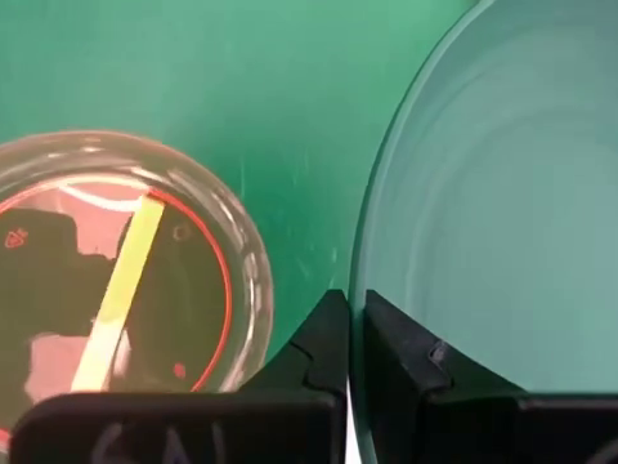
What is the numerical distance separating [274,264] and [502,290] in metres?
0.130

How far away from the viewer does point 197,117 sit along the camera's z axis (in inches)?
8.28

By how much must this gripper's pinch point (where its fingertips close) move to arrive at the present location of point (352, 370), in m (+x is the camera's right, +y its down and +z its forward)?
(-0.002, 0.011, -0.019)

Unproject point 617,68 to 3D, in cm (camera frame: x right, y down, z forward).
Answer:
(11.6, -6.1, 15.6)

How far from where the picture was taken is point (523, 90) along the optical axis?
14.4 cm

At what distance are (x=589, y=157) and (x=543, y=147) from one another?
2.1 centimetres

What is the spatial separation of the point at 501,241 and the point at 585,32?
0.276 ft

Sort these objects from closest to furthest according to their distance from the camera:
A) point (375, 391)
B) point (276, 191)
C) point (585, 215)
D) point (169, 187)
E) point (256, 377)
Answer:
point (256, 377) → point (375, 391) → point (585, 215) → point (169, 187) → point (276, 191)

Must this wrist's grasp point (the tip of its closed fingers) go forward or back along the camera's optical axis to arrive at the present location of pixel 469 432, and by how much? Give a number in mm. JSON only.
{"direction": "back", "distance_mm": 64}

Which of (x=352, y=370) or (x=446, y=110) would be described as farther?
(x=446, y=110)

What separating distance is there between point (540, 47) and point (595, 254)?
0.076 meters

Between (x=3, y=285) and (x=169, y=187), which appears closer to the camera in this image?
(x=3, y=285)

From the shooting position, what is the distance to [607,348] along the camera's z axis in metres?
0.145

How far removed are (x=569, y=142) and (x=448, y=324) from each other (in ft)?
0.271

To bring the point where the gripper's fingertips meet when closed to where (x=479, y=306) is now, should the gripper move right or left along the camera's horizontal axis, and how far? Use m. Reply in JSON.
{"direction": "right", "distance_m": 0.043}

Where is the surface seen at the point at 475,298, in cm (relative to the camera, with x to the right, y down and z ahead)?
(5.2, 2.1, 13.1)

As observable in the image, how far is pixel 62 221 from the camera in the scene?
0.576 feet

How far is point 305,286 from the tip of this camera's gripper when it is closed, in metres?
0.138

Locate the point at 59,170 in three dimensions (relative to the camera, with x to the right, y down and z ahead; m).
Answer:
(-0.105, -0.026, 0.176)

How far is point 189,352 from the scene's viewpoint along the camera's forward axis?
204 millimetres

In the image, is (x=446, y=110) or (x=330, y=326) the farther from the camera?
(x=446, y=110)

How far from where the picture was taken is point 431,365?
0.217 ft

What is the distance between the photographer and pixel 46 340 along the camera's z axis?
172 millimetres

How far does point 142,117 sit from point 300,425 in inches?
7.50

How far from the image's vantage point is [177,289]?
0.663 ft

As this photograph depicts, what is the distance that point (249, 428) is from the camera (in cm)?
3.6

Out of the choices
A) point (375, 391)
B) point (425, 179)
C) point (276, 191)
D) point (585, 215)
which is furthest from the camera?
point (276, 191)
